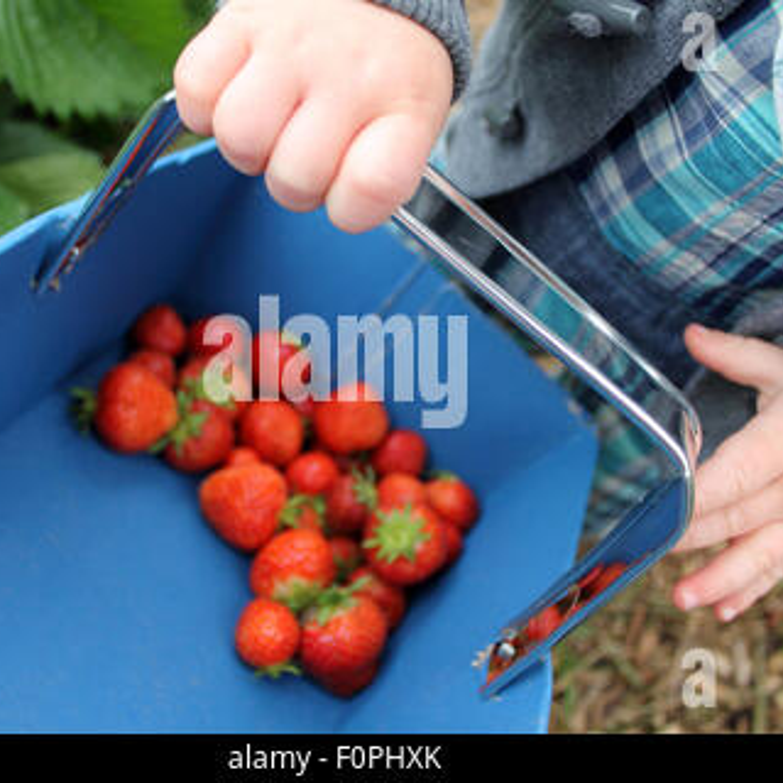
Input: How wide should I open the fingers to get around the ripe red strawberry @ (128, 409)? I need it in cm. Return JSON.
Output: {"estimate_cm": 2.9}
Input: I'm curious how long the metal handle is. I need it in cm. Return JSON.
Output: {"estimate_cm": 17.1}
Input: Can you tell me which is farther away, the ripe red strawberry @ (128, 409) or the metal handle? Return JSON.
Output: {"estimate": "ripe red strawberry"}
